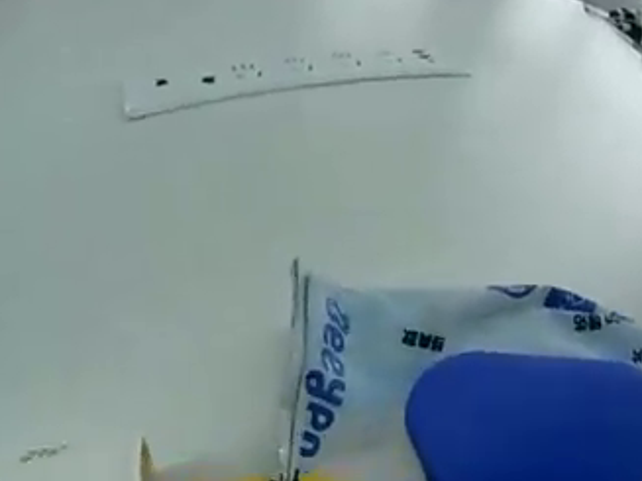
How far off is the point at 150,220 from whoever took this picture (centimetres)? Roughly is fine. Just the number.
19
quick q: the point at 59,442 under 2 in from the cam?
no
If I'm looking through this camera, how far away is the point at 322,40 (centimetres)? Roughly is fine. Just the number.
34
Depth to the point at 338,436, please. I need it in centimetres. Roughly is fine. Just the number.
12
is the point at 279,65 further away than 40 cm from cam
no
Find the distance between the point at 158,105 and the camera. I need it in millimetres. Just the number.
250
